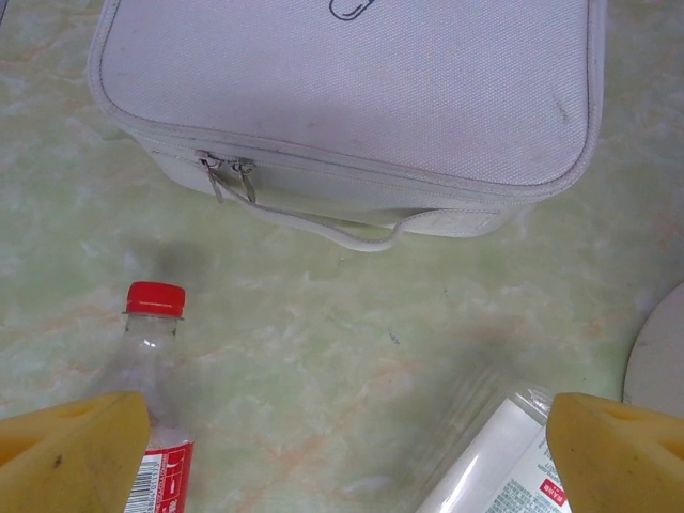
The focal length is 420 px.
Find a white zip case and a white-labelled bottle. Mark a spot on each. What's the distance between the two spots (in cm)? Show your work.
White zip case: pixel (353, 96), depth ≈ 20.2 cm
White-labelled bottle: pixel (502, 460), depth ≈ 20.8 cm
Difference across the image ≈ 19.4 cm
Depth difference = 20.8 - 20.2 = 0.6 cm
Straight-line distance = √(difference across the image² + depth difference²) = √(19.4² + 0.6²) = 19.4 cm
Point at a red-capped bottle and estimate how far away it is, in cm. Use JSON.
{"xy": [155, 353], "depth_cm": 26.0}
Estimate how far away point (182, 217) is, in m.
0.281
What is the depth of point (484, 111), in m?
0.203
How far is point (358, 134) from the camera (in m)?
0.198
